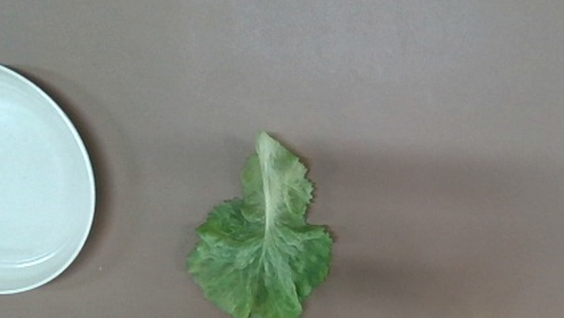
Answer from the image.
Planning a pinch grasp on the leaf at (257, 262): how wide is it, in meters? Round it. Approximately 0.11m.
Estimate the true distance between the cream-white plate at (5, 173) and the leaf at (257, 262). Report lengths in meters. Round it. Roughly 0.23m in a straight line.
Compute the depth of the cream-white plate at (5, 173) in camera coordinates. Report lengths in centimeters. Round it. It's roughly 44cm from the lens.
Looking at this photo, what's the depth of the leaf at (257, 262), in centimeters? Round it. Looks like 44cm.
